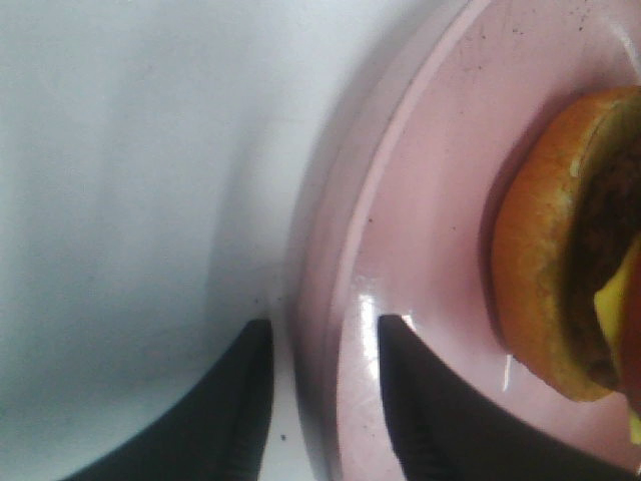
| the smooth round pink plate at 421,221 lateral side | Right. |
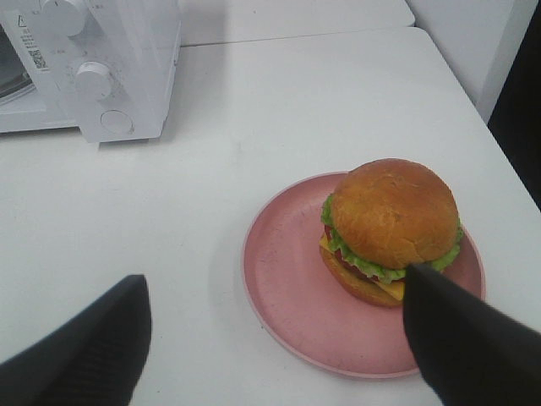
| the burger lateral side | Right. |
